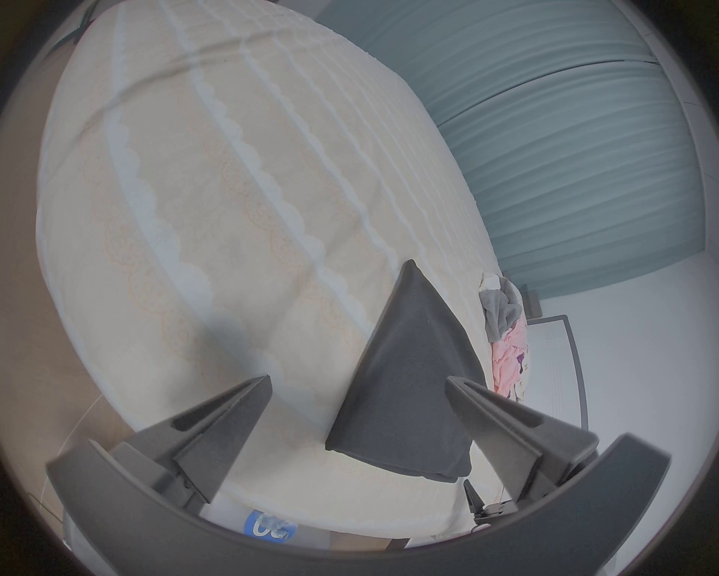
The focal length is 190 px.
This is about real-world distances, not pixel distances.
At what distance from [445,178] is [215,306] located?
65.2 centimetres

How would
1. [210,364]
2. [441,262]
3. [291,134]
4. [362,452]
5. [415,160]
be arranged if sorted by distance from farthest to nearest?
[415,160]
[441,262]
[291,134]
[362,452]
[210,364]

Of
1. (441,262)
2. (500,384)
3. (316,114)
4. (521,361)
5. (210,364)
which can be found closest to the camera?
(210,364)

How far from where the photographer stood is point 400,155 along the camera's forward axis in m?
0.30

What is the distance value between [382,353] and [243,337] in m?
0.10

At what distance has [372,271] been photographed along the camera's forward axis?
177 millimetres

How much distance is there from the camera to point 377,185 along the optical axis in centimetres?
21.8

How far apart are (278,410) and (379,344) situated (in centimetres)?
8.7

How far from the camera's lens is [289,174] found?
133 mm

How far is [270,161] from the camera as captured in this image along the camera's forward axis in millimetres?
122

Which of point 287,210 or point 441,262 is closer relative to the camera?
point 287,210

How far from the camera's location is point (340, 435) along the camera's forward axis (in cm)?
10.8

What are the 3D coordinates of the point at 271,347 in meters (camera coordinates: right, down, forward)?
(-0.049, 0.033, 0.101)

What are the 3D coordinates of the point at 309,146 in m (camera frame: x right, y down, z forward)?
(-0.046, -0.131, 0.153)

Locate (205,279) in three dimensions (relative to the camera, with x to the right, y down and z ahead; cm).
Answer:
(-7.8, -0.5, 8.3)

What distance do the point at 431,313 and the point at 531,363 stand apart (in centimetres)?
140.8

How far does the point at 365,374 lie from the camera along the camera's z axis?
133 millimetres

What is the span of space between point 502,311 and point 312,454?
1.857ft

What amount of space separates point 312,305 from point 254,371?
0.05 m

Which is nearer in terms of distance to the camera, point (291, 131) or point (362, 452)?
point (362, 452)

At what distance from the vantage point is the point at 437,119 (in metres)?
1.06

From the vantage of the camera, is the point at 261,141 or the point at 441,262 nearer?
the point at 261,141

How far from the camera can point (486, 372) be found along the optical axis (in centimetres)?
41.9
